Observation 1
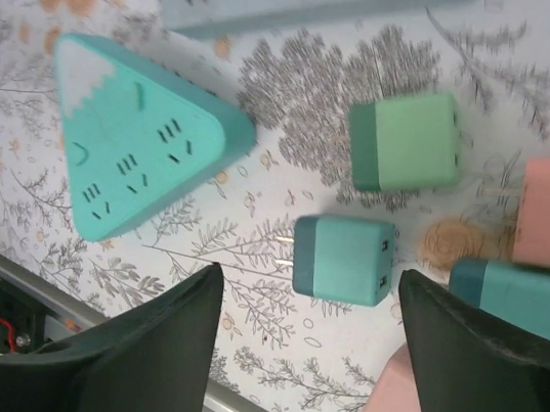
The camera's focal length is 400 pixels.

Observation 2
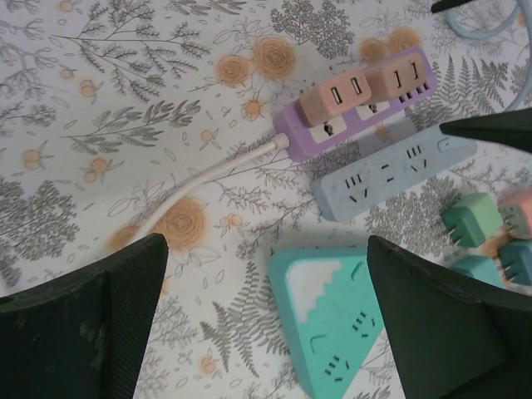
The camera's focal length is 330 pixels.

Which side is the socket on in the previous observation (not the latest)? left
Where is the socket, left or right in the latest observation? right
